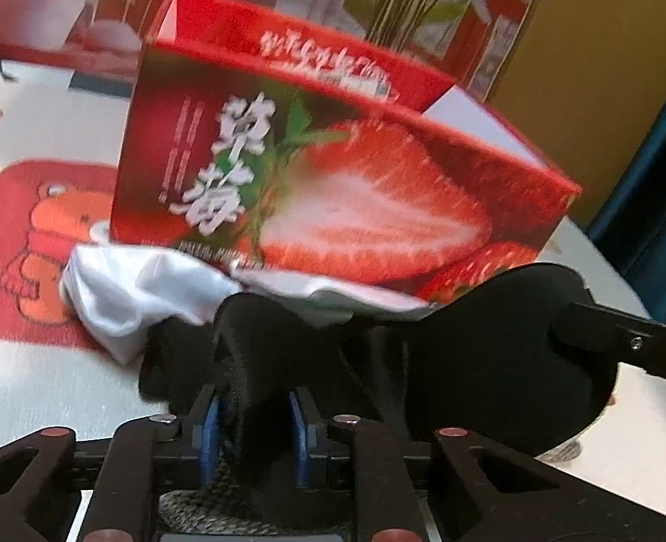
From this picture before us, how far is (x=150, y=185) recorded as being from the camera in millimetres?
254

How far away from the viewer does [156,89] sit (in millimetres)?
220

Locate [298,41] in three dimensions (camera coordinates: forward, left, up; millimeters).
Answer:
(423, 26, 215)

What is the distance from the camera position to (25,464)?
2.80 inches

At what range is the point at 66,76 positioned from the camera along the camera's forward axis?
44.7cm

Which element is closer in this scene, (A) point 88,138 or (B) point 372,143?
(B) point 372,143

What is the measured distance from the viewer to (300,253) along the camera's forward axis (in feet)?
1.007

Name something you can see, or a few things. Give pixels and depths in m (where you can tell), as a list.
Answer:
- strawberry box (327, 205): 0.286 m
- black sock (491, 363)

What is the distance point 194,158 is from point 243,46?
0.222 m

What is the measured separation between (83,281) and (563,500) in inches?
8.55

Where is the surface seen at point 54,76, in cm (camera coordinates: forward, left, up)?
(43.7, 29.4, 21.6)

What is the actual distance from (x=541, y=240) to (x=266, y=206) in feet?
0.677

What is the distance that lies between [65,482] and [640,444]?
0.441m

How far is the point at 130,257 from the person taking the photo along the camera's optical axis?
22.8 centimetres

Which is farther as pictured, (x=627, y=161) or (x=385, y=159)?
(x=627, y=161)

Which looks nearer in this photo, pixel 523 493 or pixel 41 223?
pixel 523 493

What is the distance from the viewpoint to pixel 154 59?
21.0cm

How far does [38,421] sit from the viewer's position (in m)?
0.170
